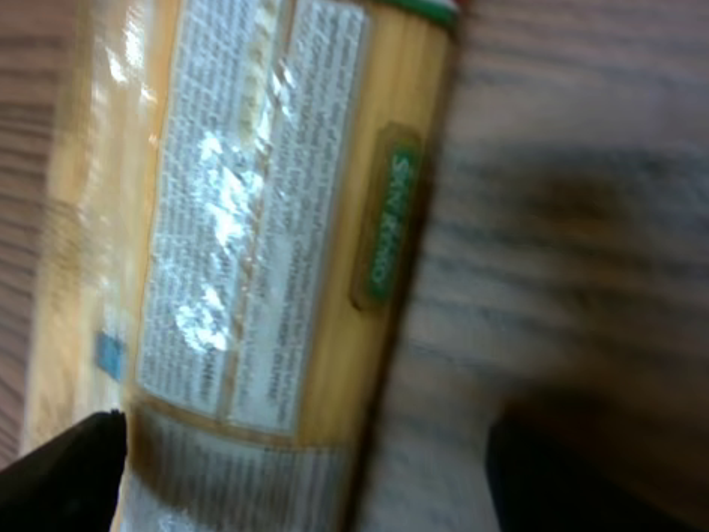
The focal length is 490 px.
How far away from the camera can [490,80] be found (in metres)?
0.10

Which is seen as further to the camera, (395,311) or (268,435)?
(395,311)

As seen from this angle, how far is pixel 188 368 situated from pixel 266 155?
4.1 cm

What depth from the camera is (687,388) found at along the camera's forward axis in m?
0.09

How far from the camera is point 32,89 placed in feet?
0.48

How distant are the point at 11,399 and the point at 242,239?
133mm

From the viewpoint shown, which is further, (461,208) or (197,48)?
(461,208)

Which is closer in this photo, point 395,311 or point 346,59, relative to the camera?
point 346,59

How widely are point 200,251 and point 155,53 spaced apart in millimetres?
37

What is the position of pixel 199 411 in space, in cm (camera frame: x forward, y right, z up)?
(8.7, -2.8, -2.6)

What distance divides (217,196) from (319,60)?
1.10 inches

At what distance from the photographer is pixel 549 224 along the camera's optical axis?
0.10 meters

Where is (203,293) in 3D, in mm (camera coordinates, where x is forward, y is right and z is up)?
(84, -27, -5)

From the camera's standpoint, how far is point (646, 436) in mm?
95

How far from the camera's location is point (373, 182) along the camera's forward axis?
0.285 ft

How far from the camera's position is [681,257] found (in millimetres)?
92

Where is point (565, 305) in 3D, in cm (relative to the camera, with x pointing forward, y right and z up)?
(9.8, 4.0, -0.8)

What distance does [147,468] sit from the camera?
92mm

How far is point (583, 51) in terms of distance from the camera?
0.10 metres

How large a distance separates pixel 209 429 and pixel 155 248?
1.36 inches

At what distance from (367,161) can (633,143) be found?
0.162ft
